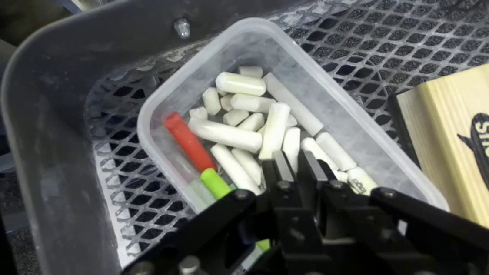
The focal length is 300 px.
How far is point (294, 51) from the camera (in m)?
0.149
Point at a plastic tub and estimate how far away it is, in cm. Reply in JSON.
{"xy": [254, 24], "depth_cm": 14.6}
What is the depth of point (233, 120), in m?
0.179
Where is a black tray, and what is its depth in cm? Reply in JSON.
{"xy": [87, 36], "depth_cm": 14.5}
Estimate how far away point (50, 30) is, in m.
0.130
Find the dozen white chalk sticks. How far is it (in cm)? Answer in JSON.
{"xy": [225, 134], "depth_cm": 16.9}
